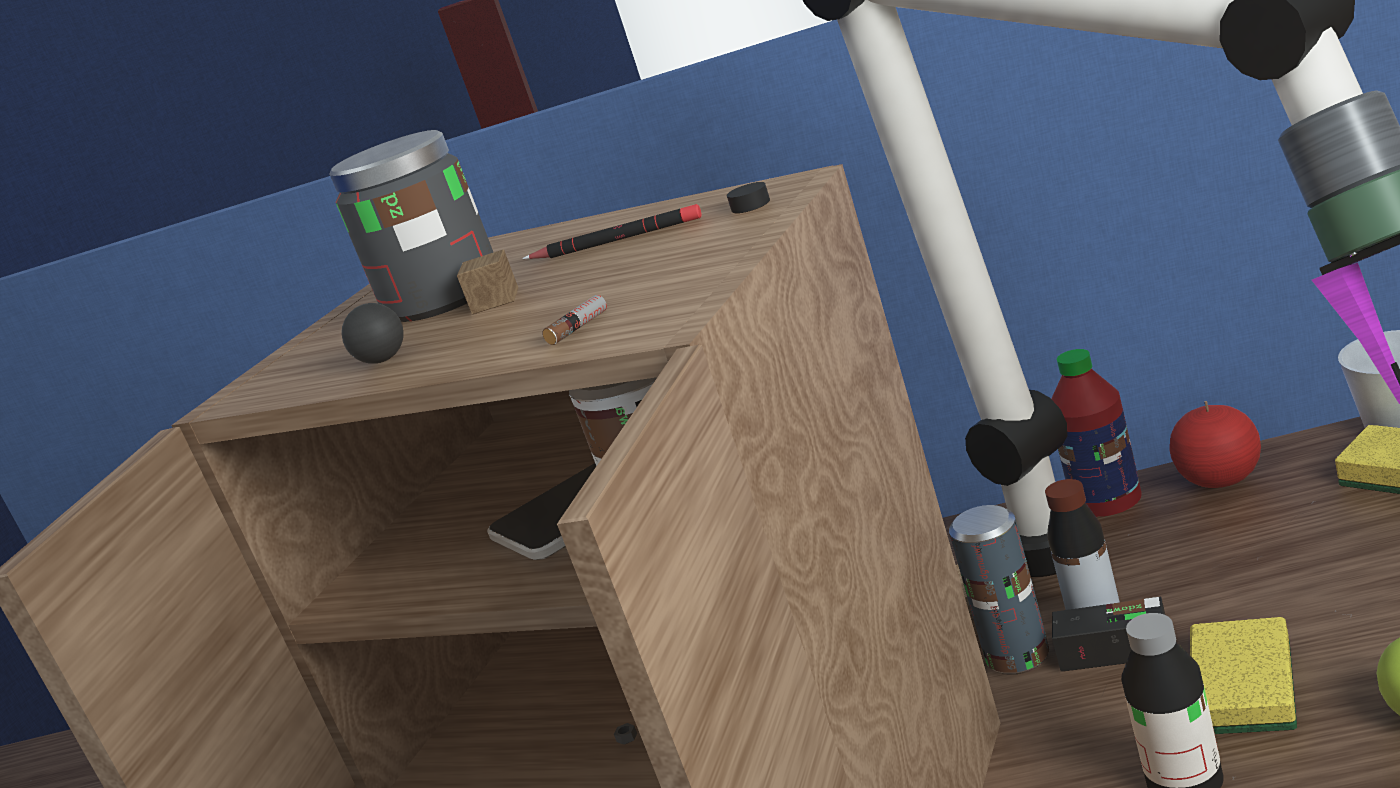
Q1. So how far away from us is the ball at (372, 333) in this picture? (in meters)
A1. Depth: 0.843 metres.

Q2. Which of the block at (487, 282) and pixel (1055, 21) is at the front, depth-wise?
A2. Pretty sure it's the block at (487, 282).

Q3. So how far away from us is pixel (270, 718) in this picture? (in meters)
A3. Looks like 0.903 metres.

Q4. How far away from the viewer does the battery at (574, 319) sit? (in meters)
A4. Close to 0.796 metres.

